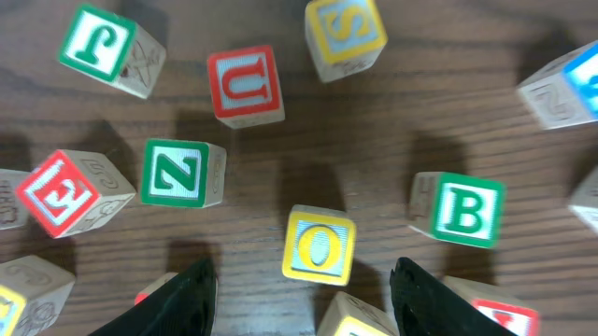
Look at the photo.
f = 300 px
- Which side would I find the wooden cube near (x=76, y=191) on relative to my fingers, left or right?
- left
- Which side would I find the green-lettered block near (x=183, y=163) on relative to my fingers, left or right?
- left
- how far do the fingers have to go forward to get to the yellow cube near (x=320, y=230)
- Roughly 0.037 m.
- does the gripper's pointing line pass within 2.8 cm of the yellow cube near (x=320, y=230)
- Yes.
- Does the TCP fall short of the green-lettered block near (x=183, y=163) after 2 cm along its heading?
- Yes.
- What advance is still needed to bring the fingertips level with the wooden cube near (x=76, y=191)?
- The wooden cube near (x=76, y=191): 0.046 m.
